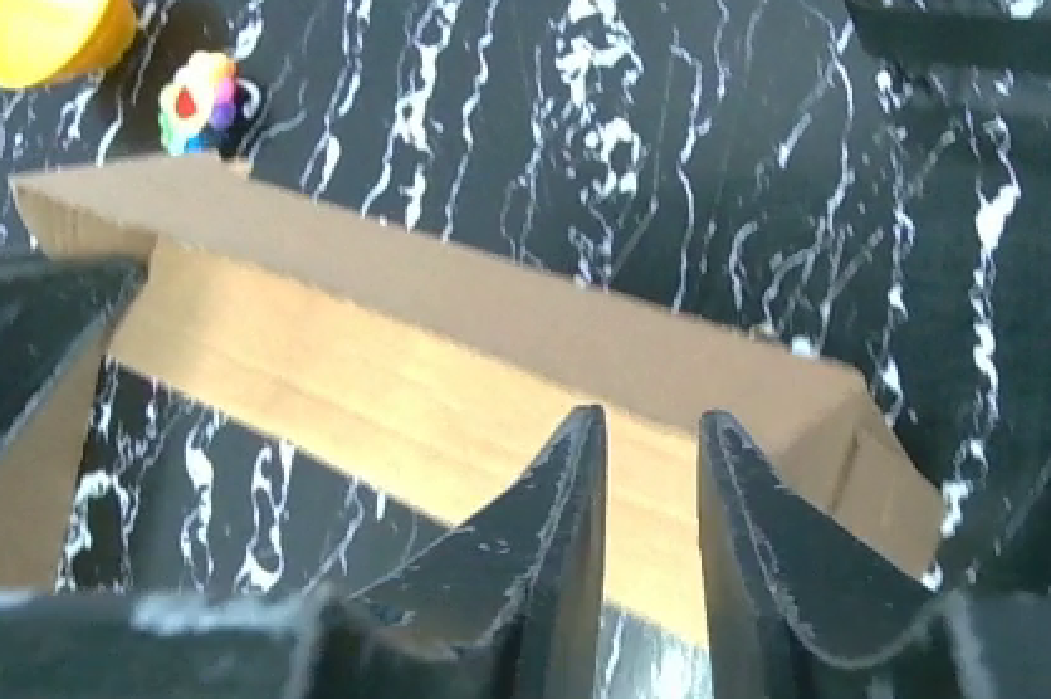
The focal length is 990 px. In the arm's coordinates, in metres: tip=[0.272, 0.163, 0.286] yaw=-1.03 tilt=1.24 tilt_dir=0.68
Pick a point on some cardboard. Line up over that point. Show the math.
Cardboard: at (418, 363)
Going straight down, the gripper lands at: (928, 565)
Gap right in the picture ≈ -0.113 m
Gap up in the picture ≈ 0.049 m
Picture right, in the arm's axes = (cos(yaw), sin(yaw)) = (cos(-1.03), sin(-1.03)) = (0.515, -0.857)
Picture up, in the arm's axes = (-sin(yaw), cos(yaw)) = (0.857, 0.515)
Move = gap right × picture right + gap up × picture up = -0.113 × (0.515, -0.857) + 0.049 × (0.857, 0.515) = (-0.016, 0.122) m
New position = tip + move = (0.272, 0.163) + (-0.016, 0.122) = (0.256, 0.285) m
Length of the move = √((-0.016)² + 0.122²) = 0.123 m
Lined up to begin with (within 0.02 m)? 0.123 ≥ 0.02, so no
